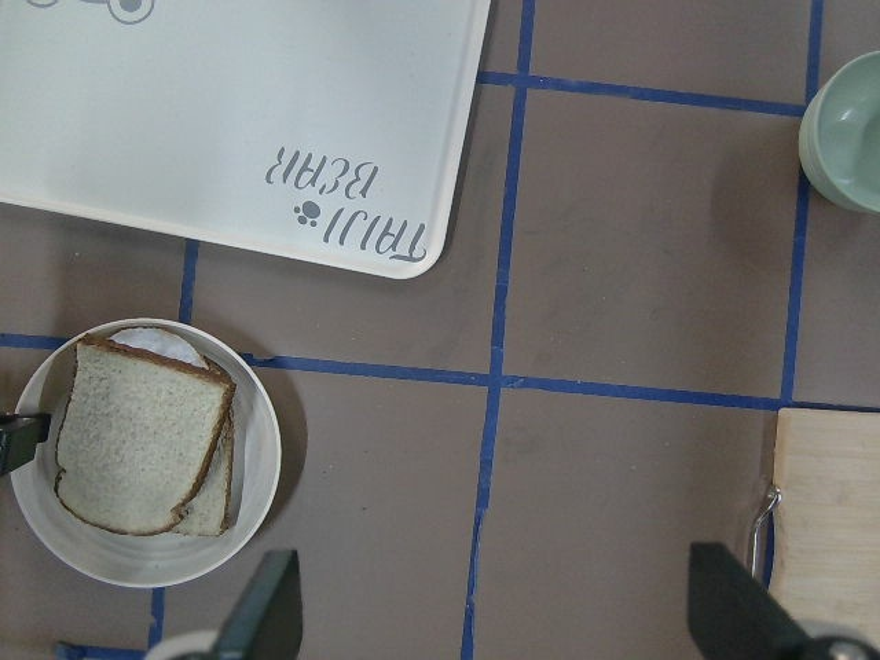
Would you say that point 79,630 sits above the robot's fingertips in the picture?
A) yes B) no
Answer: B)
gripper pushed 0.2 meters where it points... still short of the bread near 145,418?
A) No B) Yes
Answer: B)
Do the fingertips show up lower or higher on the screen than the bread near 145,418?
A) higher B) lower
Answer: B)
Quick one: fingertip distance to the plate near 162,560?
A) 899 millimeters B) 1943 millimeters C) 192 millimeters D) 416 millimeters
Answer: D)
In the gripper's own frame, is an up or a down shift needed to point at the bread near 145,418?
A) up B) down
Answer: B)
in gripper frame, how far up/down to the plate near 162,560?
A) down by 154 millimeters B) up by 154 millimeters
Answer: A)
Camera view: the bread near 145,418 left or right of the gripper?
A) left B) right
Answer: A)
